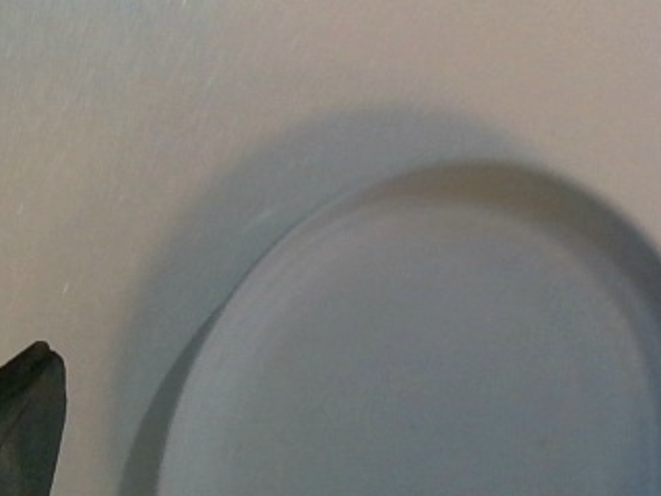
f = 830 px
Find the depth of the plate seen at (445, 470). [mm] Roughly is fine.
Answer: 258mm
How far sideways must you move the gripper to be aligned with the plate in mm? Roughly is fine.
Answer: right: 30mm
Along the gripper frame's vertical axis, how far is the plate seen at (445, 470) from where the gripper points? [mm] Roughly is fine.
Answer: down: 132mm
